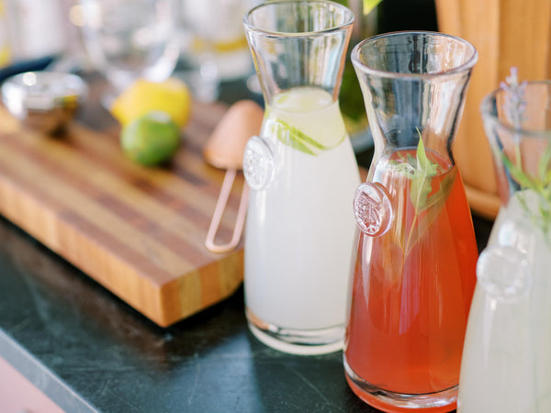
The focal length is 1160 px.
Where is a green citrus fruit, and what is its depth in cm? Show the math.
Location: (151, 139)
Endpoints: (122, 147), (178, 129)
Size in the image = sqrt((178 - 122)^2 + (147 - 129)^2) = 59 px
Actual size ≈ 5.5 cm
Depth = focal length * actual size / size in the image = 1160 * 5.5 / 59 = 108.1 cm
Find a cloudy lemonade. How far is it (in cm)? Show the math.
Location: (302, 217)
Endpoints: (293, 329), (311, 87)
Size in the image = sqrt((311 - 293)^2 + (329 - 87)^2) = 243 px
Actual size ≈ 17.3 cm
Depth = focal length * actual size / size in the image = 1160 * 17.3 / 243 = 82.6 cm
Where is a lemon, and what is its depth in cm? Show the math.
Location: (153, 101)
Endpoints: (111, 105), (190, 97)
Size in the image = sqrt((190 - 111)^2 + (105 - 97)^2) = 79 px
Actual size ≈ 7.8 cm
Depth = focal length * actual size / size in the image = 1160 * 7.8 / 79 = 114.5 cm
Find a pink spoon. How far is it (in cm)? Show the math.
Location: (232, 162)
Endpoints: (219, 251), (241, 100)
Size in the image = sqrt((241 - 219)^2 + (251 - 100)^2) = 153 px
Actual size ≈ 14.0 cm
Depth = focal length * actual size / size in the image = 1160 * 14.0 / 153 = 106.1 cm
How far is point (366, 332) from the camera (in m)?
0.778
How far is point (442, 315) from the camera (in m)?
0.759
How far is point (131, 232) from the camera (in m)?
0.974
